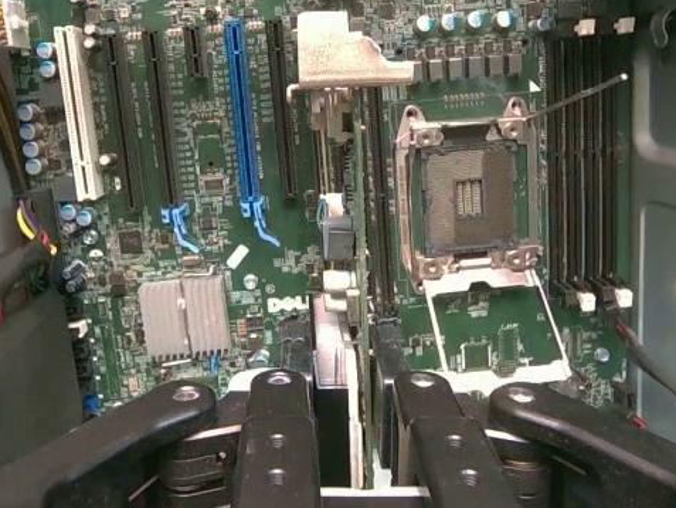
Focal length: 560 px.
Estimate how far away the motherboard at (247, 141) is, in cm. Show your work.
Real size ≈ 31.7 cm
Opposite edges: (25, 144), (627, 136)
Apparent size = sqrt((627 - 25)^2 + (144 - 136)^2) = 602 px
Distance = focal length * real size / apparent size = 560 * 31.7 / 602 = 29.5 cm
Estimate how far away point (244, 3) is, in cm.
28.2
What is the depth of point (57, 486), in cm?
8.1
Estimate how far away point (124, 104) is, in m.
0.279
